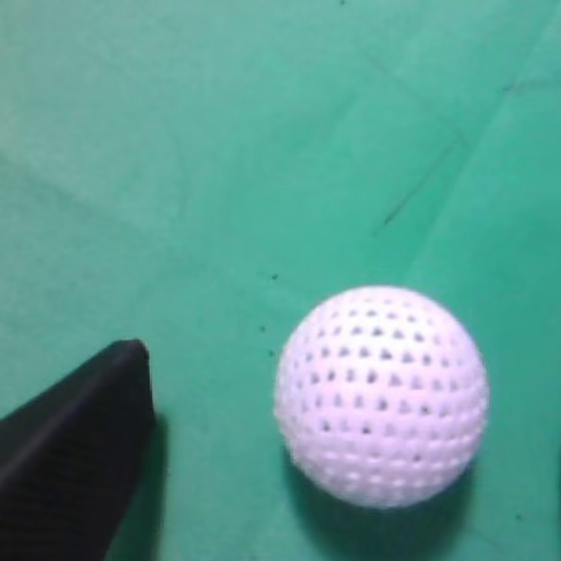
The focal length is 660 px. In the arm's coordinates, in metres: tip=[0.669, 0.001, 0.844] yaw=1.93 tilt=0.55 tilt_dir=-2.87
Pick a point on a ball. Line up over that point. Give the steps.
Ball: pixel (382, 381)
Spot straight below the gripper: (375, 391)
Gap right in the picture ≈ 0.001 m
Gap up in the picture ≈ 0.003 m
Picture right, in the arm's axes = (cos(yaw), sin(yaw)) = (cos(1.93), sin(1.93)) = (-0.352, 0.936)
Picture up, in the arm's axes = (-sin(yaw), cos(yaw)) = (-0.936, -0.352)
Move = gap right × picture right + gap up × picture up = 0.001 × (-0.352, 0.936) + 0.003 × (-0.936, -0.352) = (-0.003, 0.000) m
New position = tip + move = (0.669, 0.001) + (-0.003, 0.000) = (0.666, 0.001) m
Distance to move = √((-0.003)² + 0.000²) = 0.003 m
Lined up before moving (within 0.02 m)? 0.003 < 0.02, so yes
